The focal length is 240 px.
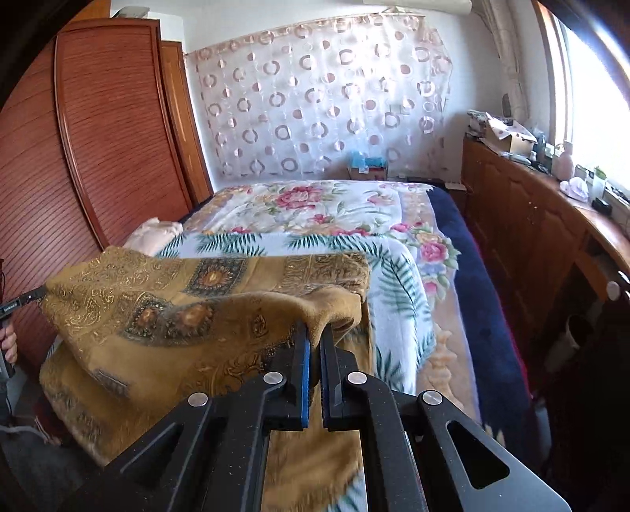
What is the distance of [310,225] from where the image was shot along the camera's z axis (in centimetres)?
100.3

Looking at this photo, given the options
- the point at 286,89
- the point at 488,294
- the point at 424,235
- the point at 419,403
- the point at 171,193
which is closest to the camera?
the point at 419,403

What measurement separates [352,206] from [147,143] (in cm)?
114.0

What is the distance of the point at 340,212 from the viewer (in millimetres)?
1083

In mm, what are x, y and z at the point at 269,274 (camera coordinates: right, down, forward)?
(-49, 7, 258)

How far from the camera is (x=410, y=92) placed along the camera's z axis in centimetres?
141.1

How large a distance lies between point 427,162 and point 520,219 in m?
1.02

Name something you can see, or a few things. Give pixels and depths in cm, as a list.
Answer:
- floral-covered bed [335, 213]: 108.1 cm

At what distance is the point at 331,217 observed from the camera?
1052mm

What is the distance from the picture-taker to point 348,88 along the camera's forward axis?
1.52 meters

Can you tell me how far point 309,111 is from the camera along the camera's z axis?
5.580 ft

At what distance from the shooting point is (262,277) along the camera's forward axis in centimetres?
25.6

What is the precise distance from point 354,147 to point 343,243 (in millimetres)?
1755

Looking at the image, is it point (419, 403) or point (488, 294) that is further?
point (488, 294)

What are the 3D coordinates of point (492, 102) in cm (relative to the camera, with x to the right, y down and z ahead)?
(145.2, -135.6, 124.7)

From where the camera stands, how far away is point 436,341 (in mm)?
494

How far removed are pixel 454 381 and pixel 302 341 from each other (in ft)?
1.52

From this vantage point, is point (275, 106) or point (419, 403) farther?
point (275, 106)
